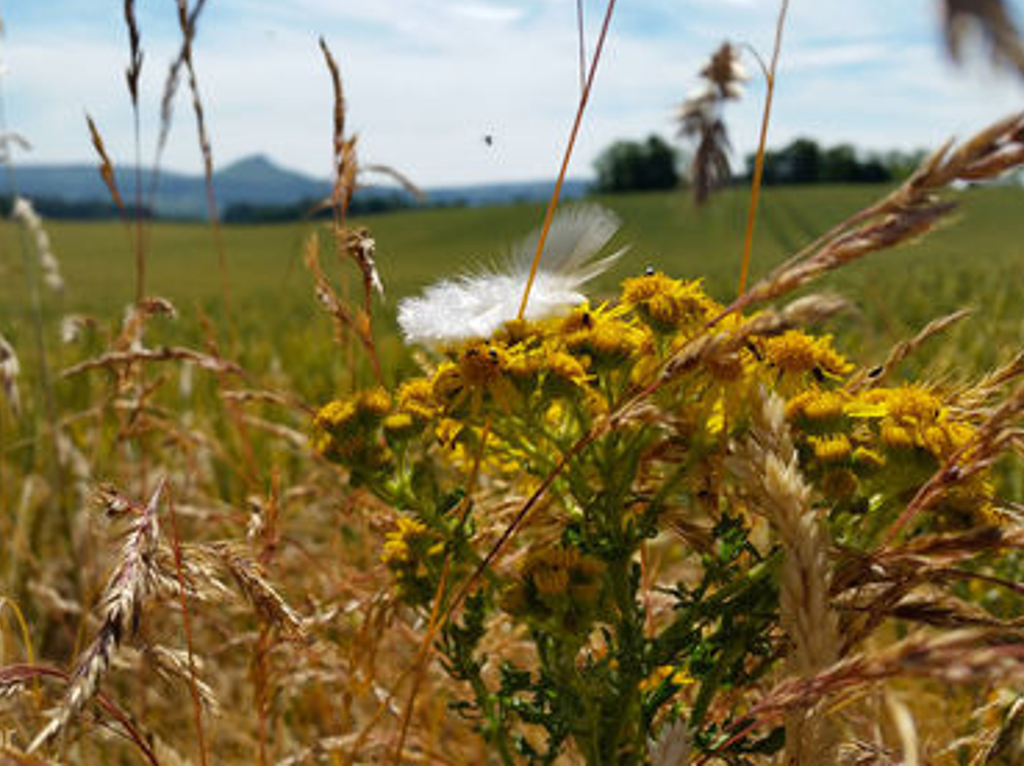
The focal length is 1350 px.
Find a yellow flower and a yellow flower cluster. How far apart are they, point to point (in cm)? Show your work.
Yellow flower: at (667, 301), depth ≈ 30.3 cm
Yellow flower cluster: at (592, 378), depth ≈ 30.6 cm
Difference in the image plane ≈ 2.4 cm
Depth difference = 30.6 − 30.3 = 0.3 cm
Total distance = √(difference in the image plane² + depth difference²) = √(2.4² + 0.3²) = 2.4 cm
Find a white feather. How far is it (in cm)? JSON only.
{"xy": [509, 281], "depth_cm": 33.7}
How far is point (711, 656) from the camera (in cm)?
30.3
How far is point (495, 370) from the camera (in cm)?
28.7
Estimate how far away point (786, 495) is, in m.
0.234
